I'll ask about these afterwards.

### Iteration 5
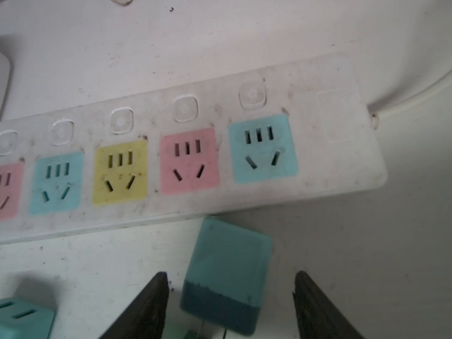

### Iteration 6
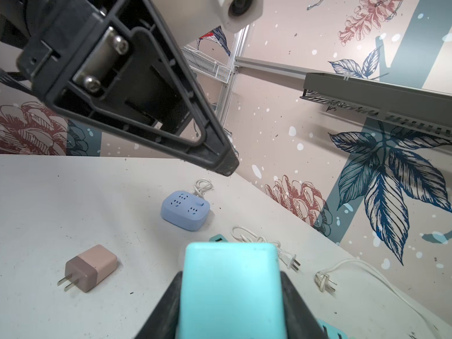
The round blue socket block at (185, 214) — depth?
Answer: Estimated at 41.5 cm.
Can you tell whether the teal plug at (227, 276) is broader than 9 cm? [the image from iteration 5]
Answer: Nope.
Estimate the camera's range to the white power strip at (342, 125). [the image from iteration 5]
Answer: Its depth is about 10.5 cm.
